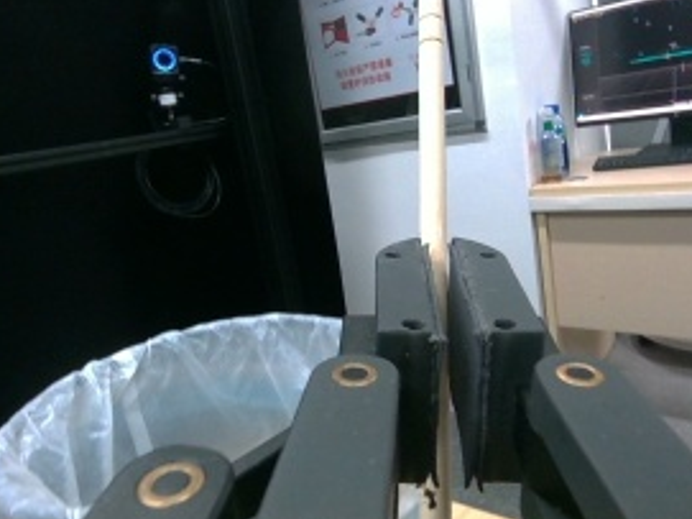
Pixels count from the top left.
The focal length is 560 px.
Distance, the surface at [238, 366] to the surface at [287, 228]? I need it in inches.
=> 49.6 in
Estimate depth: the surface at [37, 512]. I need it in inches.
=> 10.1 in
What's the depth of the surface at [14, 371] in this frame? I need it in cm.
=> 130.6 cm
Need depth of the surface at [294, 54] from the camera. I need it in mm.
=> 1542 mm
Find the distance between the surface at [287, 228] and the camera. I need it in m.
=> 1.698 m
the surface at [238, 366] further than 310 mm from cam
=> Yes
